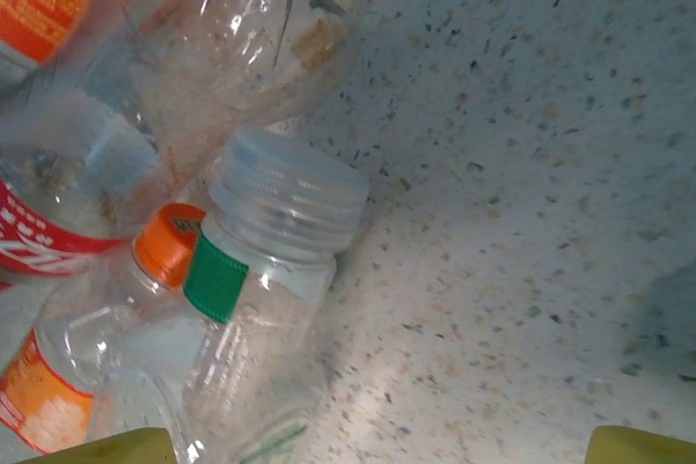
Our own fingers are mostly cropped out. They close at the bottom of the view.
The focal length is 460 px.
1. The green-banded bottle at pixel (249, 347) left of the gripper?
yes
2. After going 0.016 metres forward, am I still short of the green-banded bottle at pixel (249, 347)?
yes
